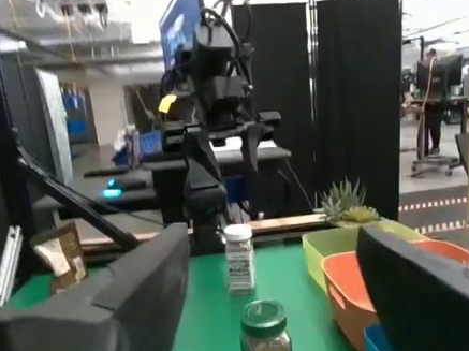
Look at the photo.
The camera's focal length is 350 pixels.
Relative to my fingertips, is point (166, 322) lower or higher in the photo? Lower.
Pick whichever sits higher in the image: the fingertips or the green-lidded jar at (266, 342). The fingertips.
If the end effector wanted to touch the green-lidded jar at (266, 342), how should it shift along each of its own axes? Right by 1.0 cm / down by 20.2 cm / forward by 15.3 cm.
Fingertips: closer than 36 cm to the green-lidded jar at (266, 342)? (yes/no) Yes.
